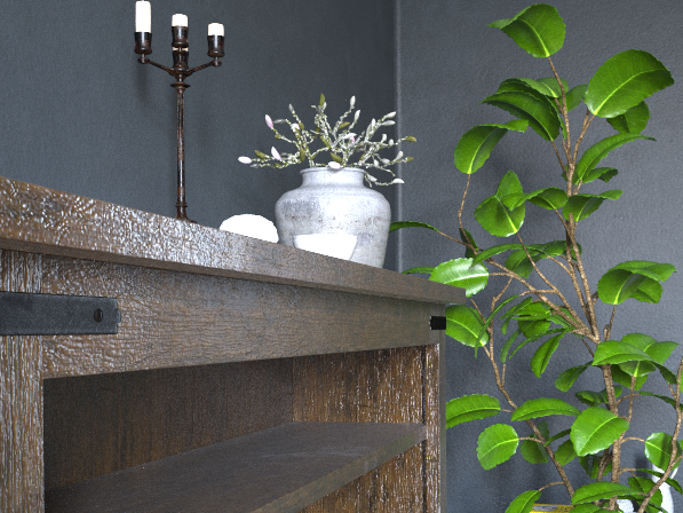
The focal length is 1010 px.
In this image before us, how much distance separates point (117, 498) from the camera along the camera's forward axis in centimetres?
137

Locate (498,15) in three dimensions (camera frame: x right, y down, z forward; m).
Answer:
(0.59, -0.90, 3.85)

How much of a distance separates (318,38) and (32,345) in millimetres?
2329

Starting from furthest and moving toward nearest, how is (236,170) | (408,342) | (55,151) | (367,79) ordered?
(367,79), (236,170), (408,342), (55,151)

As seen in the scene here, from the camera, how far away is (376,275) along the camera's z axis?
1594mm

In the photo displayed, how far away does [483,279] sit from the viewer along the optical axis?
108 inches

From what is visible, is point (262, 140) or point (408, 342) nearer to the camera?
point (408, 342)

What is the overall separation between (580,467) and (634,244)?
84 cm

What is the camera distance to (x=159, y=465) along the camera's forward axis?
1.70m

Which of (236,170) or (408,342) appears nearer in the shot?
(408,342)

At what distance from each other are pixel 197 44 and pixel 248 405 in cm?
77

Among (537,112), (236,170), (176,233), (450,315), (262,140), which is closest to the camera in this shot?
(176,233)

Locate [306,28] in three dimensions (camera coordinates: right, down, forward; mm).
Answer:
(-96, -625, 2857)

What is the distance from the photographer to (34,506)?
0.74m

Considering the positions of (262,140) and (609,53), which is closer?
(262,140)

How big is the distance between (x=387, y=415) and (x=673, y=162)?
1771 millimetres

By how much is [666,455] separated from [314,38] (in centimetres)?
151

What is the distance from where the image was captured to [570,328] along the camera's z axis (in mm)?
2593

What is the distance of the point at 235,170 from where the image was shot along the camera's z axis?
2310 millimetres

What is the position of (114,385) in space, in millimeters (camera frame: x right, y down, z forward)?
(-366, 209, 1647)

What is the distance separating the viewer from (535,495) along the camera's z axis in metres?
2.78

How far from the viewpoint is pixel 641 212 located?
3.66 m

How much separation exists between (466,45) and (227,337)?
296 cm
